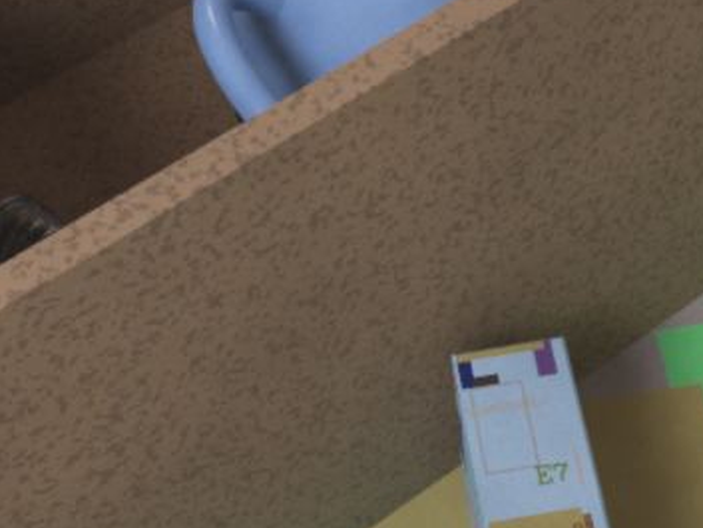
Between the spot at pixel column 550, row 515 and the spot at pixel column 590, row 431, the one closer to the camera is the spot at pixel column 550, row 515.
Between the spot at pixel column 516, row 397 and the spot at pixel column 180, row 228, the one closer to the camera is the spot at pixel column 180, row 228.
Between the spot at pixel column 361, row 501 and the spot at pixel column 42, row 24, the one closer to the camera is the spot at pixel column 361, row 501.
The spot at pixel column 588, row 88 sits 31 cm from the camera.
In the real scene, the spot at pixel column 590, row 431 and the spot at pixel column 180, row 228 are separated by 19 cm, point to point.
